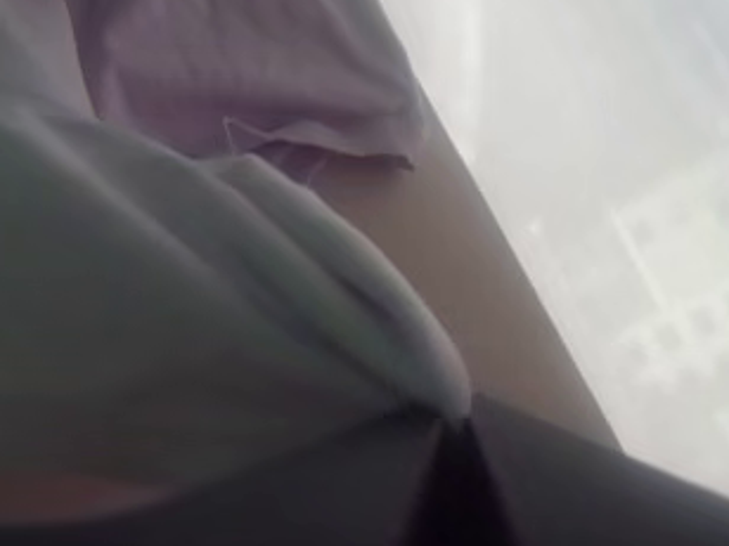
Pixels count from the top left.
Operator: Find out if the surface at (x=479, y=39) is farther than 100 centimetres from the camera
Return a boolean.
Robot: false
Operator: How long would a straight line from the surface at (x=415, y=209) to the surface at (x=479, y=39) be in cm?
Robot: 34.5 centimetres
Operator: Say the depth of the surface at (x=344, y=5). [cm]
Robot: 54.0 centimetres
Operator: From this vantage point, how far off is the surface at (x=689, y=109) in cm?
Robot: 66.3 centimetres
